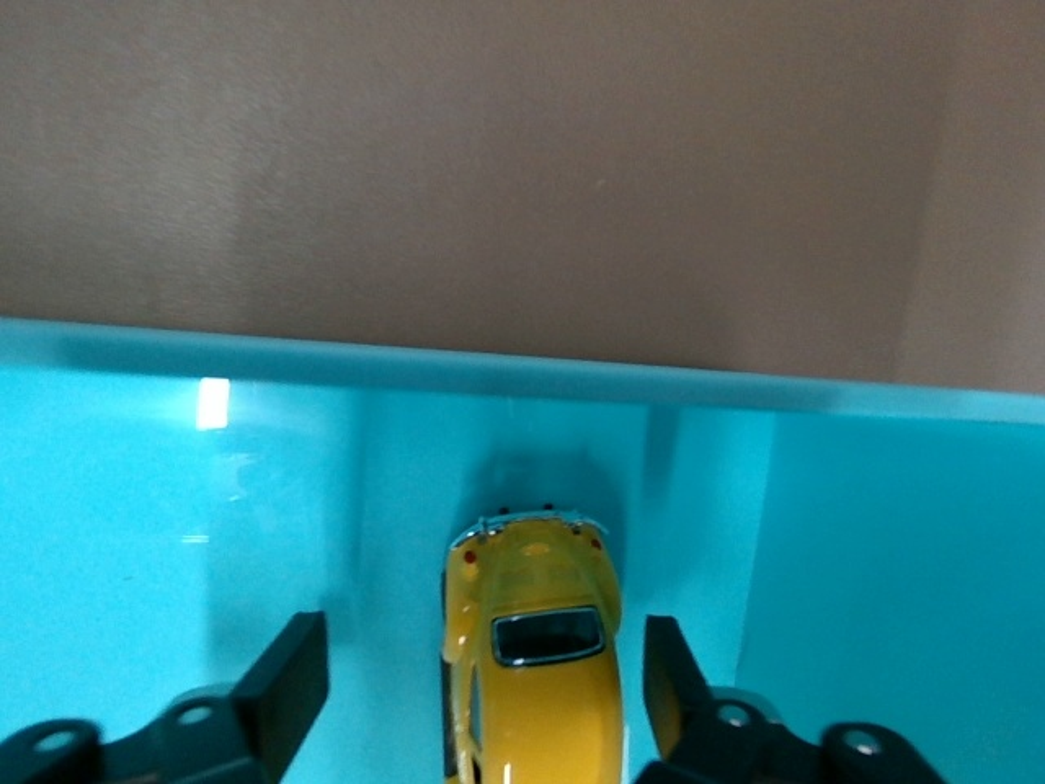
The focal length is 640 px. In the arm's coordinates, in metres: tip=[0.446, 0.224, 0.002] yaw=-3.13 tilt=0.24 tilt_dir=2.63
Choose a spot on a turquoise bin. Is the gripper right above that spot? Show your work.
Turquoise bin: at (196, 507)
Spot straight below the gripper: (487, 638)
Error right in the image ≈ -0.070 m
Error up in the image ≈ 0.038 m
Image right, in the arm's axes = (cos(yaw), sin(yaw)) = (cos(-3.13), sin(-3.13)) = (-1.000, -0.012)
Image up, in the arm's axes = (-sin(yaw), cos(yaw)) = (0.012, -1.000)
Move = error right × image right + error up × image up = -0.070 × (-1.000, -0.012) + 0.038 × (0.012, -1.000) = (0.070, -0.037) m
Goal = tip + move = (0.446, 0.224) + (0.070, -0.037) = (0.516, 0.187) m
Distance to move = √(0.070² + (-0.037)²) = 0.079 m
Lined up (within 0.02 m)? 0.079 ≥ 0.02, so no
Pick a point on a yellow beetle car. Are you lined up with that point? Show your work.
Yellow beetle car: at (536, 652)
Spot straight below the gripper: (487, 638)
Error right in the image ≈ 0.007 m
Error up in the image ≈ 0.012 m (as if seen from straight overhead; perspective puts the point's pixel below the landing spot)
Image right, in the arm's axes = (cos(yaw), sin(yaw)) = (cos(-3.13), sin(-3.13)) = (-1.000, -0.012)
Image up, in the arm's axes = (-sin(yaw), cos(yaw)) = (0.012, -1.000)
Move = error right × image right + error up × image up = 0.007 × (-1.000, -0.012) + 0.012 × (0.012, -1.000) = (-0.007, -0.012) m
Goal = tip + move = (0.446, 0.224) + (-0.007, -0.012) = (0.439, 0.212) m
Distance to move = √((-0.007)² + (-0.012)²) = 0.014 m
Lined up (within 0.02 m)? 0.014 < 0.02, so yes
